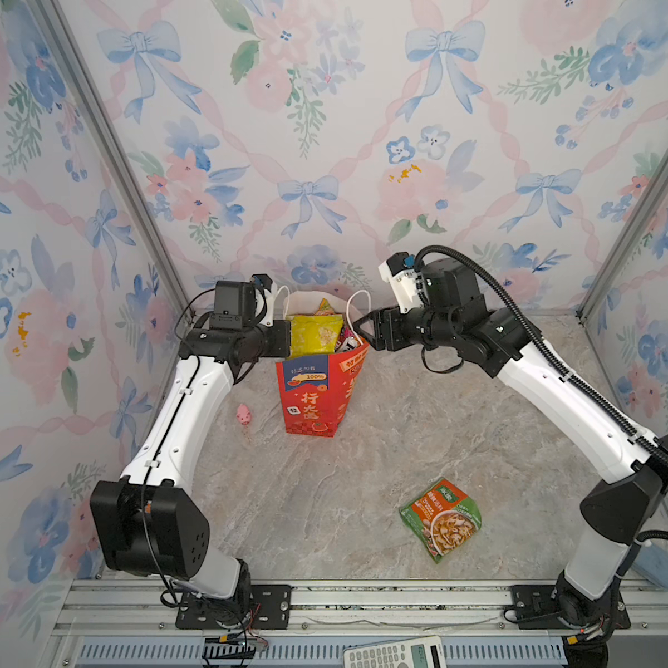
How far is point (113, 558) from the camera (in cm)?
44.6
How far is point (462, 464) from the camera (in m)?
0.935
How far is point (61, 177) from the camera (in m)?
0.777
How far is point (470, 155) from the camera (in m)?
0.921
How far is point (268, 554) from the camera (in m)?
0.812
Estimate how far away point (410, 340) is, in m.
0.650
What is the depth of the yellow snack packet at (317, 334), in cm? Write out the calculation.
Actual span: about 8.8 cm
Opposite edges: (317, 314), (317, 355)
Span in the image = 355 - 314 = 41 px
Focal length: about 420 px
Depth = focal length * actual span / span in the image = 420 * 8.8 / 41 = 90.1 cm
